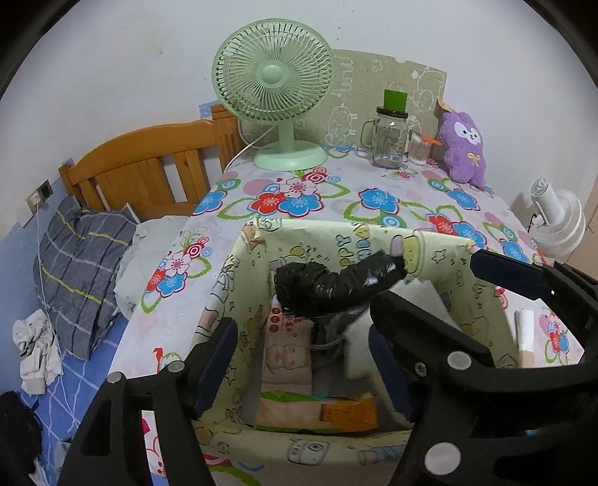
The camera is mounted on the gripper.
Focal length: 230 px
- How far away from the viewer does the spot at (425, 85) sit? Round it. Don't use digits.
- forty-one centimetres
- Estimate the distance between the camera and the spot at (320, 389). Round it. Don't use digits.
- seventeen centimetres
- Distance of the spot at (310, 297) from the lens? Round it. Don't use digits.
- seventeen centimetres
